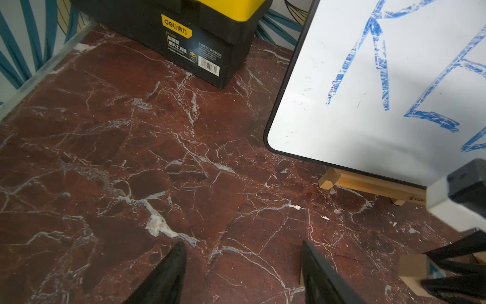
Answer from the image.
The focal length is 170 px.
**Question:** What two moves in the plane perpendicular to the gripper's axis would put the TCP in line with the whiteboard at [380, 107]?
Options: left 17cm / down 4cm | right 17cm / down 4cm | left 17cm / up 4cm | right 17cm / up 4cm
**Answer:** right 17cm / up 4cm

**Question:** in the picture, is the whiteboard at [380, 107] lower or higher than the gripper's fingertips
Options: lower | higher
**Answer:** higher

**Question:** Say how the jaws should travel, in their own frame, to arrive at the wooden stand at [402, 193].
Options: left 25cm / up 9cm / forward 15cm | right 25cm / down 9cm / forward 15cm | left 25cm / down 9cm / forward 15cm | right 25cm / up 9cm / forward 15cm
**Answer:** right 25cm / down 9cm / forward 15cm

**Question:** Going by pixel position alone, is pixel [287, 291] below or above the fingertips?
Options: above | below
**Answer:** below

